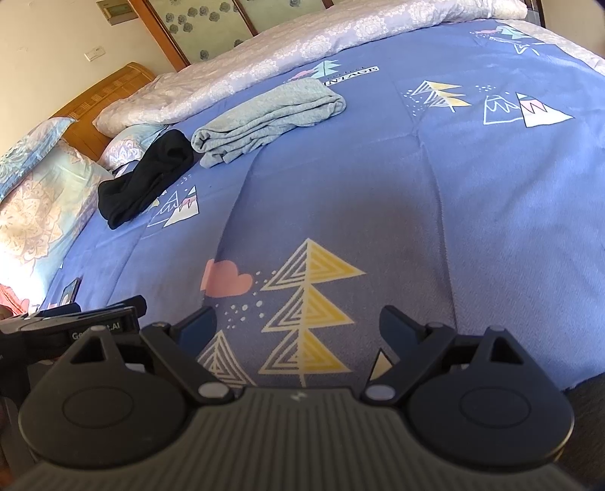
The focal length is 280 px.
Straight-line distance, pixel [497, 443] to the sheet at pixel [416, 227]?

211 millimeters.

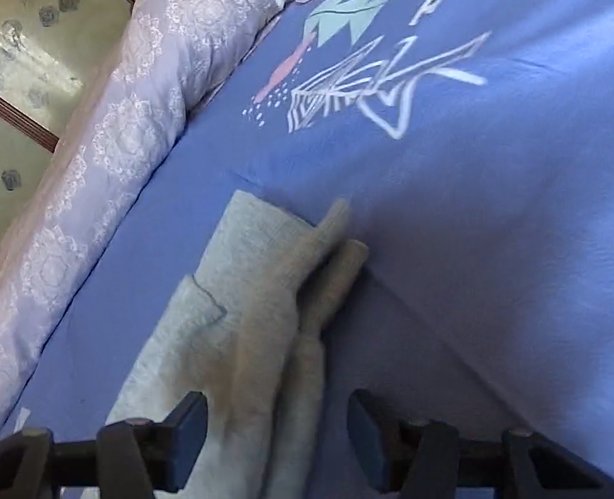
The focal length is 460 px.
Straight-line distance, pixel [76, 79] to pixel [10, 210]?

609 millimeters.

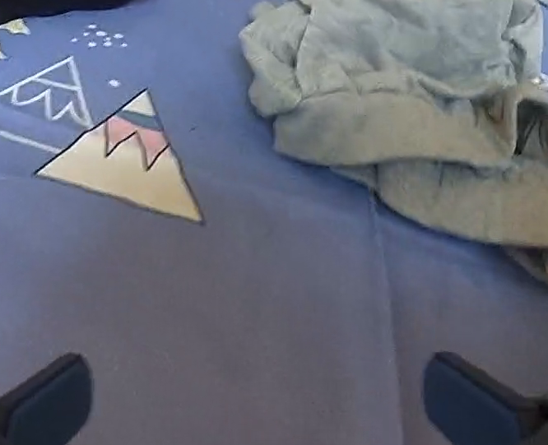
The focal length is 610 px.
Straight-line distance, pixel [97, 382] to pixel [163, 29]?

285 millimeters.

